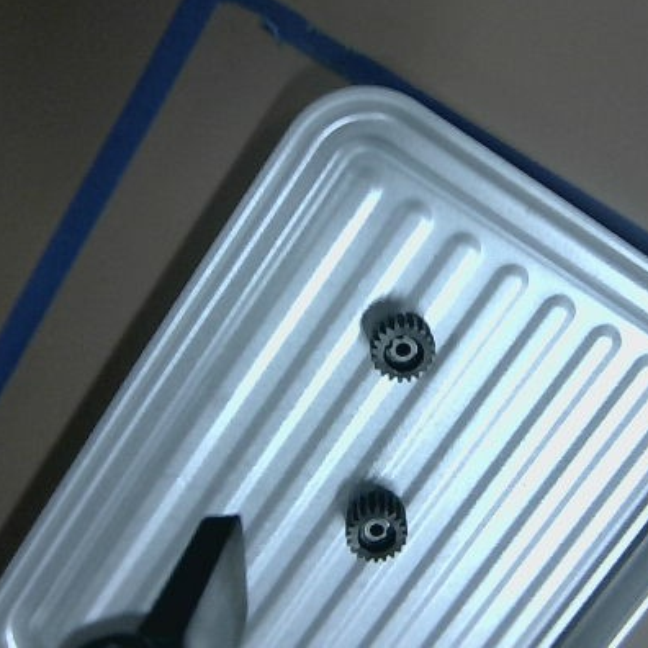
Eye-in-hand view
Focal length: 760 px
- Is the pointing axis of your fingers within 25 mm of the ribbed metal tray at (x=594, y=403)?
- nope
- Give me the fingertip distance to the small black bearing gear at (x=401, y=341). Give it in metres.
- 0.093 m, roughly.
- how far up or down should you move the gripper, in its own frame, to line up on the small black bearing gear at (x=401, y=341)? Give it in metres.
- It's 0.020 m up.
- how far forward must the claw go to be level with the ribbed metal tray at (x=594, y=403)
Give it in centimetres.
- Something like 10.5 cm.
